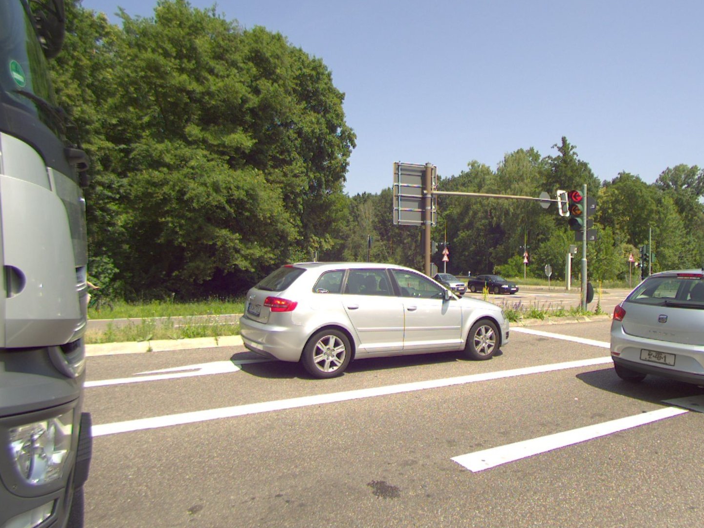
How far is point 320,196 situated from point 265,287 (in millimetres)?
32545

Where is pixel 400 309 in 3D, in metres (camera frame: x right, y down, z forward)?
(0.66, 0.60, 6.50)

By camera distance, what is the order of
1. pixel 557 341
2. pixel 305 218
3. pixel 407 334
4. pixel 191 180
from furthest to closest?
pixel 305 218, pixel 191 180, pixel 557 341, pixel 407 334

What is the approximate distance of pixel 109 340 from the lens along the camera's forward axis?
24.5 feet

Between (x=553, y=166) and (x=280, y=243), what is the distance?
57.6 metres

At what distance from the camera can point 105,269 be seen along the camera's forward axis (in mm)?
23066

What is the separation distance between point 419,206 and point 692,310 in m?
19.0

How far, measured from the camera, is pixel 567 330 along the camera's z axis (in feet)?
32.5

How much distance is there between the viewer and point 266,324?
5.82 metres

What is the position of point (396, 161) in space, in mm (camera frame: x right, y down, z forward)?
(2179, -4794, 23202)

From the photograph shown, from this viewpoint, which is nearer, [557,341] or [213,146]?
[557,341]

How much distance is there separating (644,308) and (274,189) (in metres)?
21.3

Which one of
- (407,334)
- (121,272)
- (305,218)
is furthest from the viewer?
(305,218)

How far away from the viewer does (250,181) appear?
22304 millimetres

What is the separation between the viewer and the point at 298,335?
5.86 meters

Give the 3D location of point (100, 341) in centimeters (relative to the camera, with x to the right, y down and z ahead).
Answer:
(-373, 110, 747)

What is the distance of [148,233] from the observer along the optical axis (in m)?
25.6

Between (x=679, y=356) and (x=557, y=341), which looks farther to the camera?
(x=557, y=341)

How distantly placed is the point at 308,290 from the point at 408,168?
18.5m

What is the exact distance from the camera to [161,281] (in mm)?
25473

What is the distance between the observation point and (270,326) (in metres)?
5.80

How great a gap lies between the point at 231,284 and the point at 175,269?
17.0ft

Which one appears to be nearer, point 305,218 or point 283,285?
point 283,285
